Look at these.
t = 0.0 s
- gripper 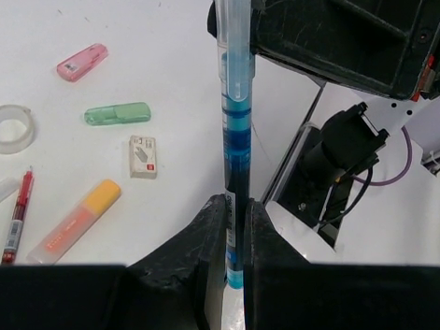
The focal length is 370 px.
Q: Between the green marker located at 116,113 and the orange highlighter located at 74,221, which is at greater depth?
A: the green marker
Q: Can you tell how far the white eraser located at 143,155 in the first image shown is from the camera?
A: about 46.8 cm
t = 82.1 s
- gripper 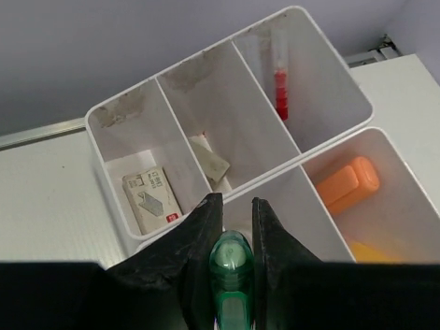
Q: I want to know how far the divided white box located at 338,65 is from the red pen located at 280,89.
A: about 4.9 cm
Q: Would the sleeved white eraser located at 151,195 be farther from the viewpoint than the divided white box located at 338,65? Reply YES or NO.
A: YES
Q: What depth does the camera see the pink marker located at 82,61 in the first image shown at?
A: about 50.7 cm
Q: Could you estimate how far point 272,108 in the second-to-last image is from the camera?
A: about 64.8 cm
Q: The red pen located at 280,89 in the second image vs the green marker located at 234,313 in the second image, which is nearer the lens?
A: the green marker
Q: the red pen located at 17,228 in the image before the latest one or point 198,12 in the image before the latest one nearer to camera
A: the red pen located at 17,228 in the image before the latest one
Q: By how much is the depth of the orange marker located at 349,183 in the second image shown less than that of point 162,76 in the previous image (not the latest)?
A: 36.5 cm
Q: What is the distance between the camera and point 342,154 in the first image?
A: about 49.3 cm
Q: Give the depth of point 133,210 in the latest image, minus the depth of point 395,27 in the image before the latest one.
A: 13.5 cm
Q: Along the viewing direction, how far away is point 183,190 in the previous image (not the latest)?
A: about 48.4 cm
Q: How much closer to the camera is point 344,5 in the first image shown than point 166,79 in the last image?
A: 12.5 cm
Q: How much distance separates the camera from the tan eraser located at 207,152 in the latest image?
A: about 29.6 cm
